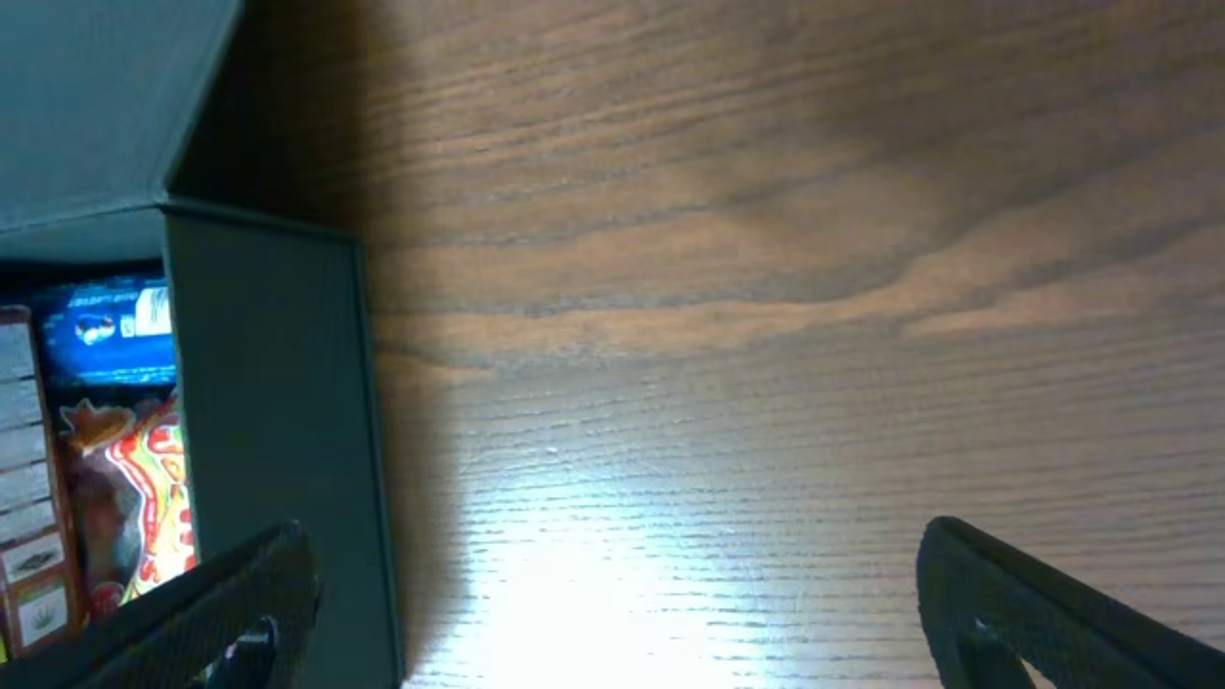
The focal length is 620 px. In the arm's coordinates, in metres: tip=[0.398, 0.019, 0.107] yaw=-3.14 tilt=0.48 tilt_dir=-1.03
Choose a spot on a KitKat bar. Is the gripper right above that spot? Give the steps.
KitKat bar: at (41, 575)
Where the gripper would land: (700, 438)
Gap right in the image ≈ -0.230 m
Gap up in the image ≈ -0.054 m
Image right, in the arm's axes = (cos(yaw), sin(yaw)) = (cos(-3.14), sin(-3.14)) = (-1.000, -0.002)
Image up, in the arm's axes = (-sin(yaw), cos(yaw)) = (0.002, -1.000)
Move = gap right * image right + gap up * image up = -0.230 * (-1.000, -0.002) + (-0.054) * (0.002, -1.000) = (0.230, 0.054) m
Goal = tip + move = (0.398, 0.019) + (0.230, 0.054) = (0.628, 0.073) m
Length of the move = sqrt(0.230^2 + 0.054^2) = 0.236 m
Lined up (within 0.02 m)? 0.236 >= 0.02, so no
